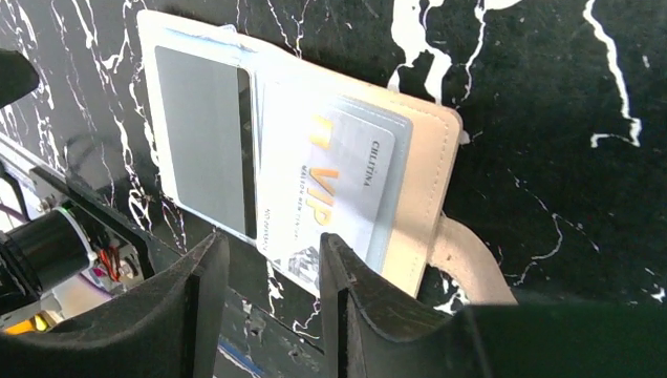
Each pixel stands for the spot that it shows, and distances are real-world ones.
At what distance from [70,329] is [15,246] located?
1.166 feet

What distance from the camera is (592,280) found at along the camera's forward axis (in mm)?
139

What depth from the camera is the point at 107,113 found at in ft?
0.929

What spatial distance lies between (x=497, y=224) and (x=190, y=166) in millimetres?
142

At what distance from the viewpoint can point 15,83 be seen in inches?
6.59

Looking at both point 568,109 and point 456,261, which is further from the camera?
point 456,261

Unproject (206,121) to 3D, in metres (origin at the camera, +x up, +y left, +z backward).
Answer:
(0.030, 0.056, -0.196)

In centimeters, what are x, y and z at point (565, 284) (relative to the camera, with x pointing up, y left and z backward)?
(-2.9, -7.0, -14.4)

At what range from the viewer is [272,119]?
172 millimetres

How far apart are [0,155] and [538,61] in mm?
596

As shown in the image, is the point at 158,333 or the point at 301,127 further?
the point at 301,127

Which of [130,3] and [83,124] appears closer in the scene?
[130,3]

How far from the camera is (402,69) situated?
0.145 meters

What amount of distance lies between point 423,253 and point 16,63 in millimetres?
170

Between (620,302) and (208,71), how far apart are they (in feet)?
0.529

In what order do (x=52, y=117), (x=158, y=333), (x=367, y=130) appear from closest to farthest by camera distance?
(x=158, y=333) < (x=367, y=130) < (x=52, y=117)

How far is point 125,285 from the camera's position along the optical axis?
405 mm

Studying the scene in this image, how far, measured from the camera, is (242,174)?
0.655 ft

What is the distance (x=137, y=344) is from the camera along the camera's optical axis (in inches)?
2.50

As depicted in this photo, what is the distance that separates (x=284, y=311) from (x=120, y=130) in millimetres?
155

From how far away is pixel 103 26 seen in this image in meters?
0.240

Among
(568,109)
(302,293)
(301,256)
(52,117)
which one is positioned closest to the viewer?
(568,109)

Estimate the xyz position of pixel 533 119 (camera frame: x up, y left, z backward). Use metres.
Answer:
(0.019, -0.054, -0.128)
